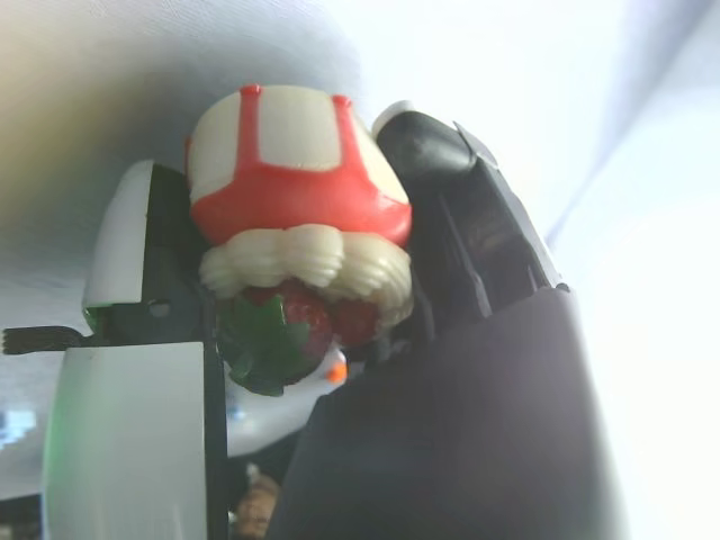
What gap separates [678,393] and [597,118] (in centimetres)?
32.3

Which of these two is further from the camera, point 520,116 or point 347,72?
point 520,116

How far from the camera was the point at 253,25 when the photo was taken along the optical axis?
93 mm

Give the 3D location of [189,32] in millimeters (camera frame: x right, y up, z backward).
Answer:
(-47, 61, -88)

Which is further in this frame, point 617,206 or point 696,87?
point 617,206

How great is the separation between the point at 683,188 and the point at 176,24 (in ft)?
1.012

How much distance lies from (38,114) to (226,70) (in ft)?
0.151

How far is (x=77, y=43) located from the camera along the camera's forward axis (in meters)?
0.079

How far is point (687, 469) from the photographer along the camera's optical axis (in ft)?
1.405

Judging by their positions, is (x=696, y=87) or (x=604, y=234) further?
(x=604, y=234)

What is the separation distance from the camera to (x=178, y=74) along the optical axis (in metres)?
0.095

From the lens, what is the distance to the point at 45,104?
0.281 ft

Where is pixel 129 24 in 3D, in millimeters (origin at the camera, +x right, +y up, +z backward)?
(-57, 59, -81)

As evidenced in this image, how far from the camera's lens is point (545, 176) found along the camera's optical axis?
27.0 cm

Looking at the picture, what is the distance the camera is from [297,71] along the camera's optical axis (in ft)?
0.363

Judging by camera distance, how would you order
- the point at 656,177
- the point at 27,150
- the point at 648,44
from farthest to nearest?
the point at 656,177
the point at 648,44
the point at 27,150

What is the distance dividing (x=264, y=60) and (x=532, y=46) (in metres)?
0.110

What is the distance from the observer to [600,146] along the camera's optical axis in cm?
27.3

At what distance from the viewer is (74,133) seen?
0.310 feet

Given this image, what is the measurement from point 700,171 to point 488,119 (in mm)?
169

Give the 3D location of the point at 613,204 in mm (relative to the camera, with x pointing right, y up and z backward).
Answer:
(195, 71, -316)

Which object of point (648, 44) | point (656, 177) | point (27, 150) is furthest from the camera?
point (656, 177)

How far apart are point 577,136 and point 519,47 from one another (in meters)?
0.119
